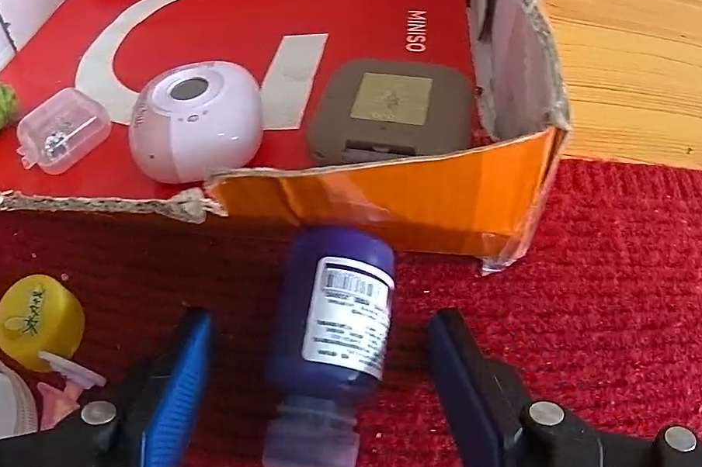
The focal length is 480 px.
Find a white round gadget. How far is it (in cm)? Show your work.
Pixel: (195, 127)
Endpoints: (130, 130), (261, 114)
Size in the image = √((261 − 130)² + (130 − 114)²) = 132 px
True size ≈ 4.2 cm
Depth = focal length × true size ÷ size in the image = 480 × 4.2 ÷ 132 = 15.3 cm
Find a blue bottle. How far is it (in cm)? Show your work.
Pixel: (328, 340)
Endpoints: (272, 343), (383, 360)
Size in the image = √((383 − 272)² + (360 − 343)²) = 112 px
True size ≈ 2.5 cm
Depth = focal length × true size ÷ size in the image = 480 × 2.5 ÷ 112 = 10.7 cm
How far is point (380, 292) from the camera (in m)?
0.11
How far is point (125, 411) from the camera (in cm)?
7.9
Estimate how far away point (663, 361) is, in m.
0.10
